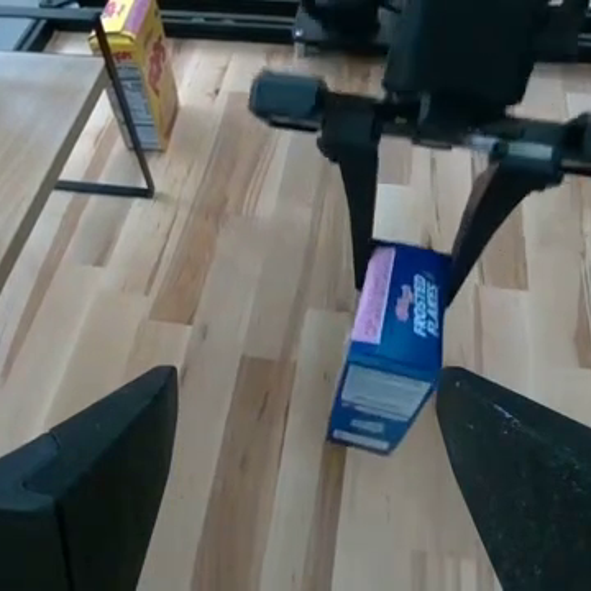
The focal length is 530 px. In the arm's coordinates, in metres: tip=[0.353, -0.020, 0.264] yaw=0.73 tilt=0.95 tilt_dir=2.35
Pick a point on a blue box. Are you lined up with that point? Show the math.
Blue box: at (391, 368)
Going straight down, the gripper lands at: (312, 572)
Gap right in the image ≈ 0.038 m
Gap up in the image ≈ 0.064 m
Image right, in the arm's axes = (cos(yaw), sin(yaw)) = (cos(0.73), sin(0.73)) = (0.745, 0.667)
Image up, in the arm's axes = (-sin(yaw), cos(yaw)) = (-0.667, 0.745)
Move = gap right × image right + gap up × image up = 0.038 × (0.745, 0.667) + 0.064 × (-0.667, 0.745) = (-0.014, 0.073) m
Goal = tip + move = (0.353, -0.020) + (-0.014, 0.073) = (0.339, 0.053) m
Distance to move = √((-0.014)² + 0.073²) = 0.074 m
Lined up (within 0.02 m)? 0.074 ≥ 0.02, so no
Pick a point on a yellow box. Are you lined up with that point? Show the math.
Yellow box: at (133, 25)
Going straight down, the gripper lands at: (312, 572)
Gap right in the image ≈ -0.131 m
Gap up in the image ≈ 0.394 m
Image right, in the arm's axes = (cos(yaw), sin(yaw)) = (cos(0.73), sin(0.73)) = (0.745, 0.667)
Image up, in the arm's axes = (-sin(yaw), cos(yaw)) = (-0.667, 0.745)
Move = gap right × image right + gap up × image up = -0.131 × (0.745, 0.667) + 0.394 × (-0.667, 0.745) = (-0.360, 0.206) m
Goal = tip + move = (0.353, -0.020) + (-0.360, 0.206) = (-0.007, 0.186) m
Distance to move = √((-0.360)² + 0.206²) = 0.415 m
Lined up (within 0.02 m)? 0.415 ≥ 0.02, so no
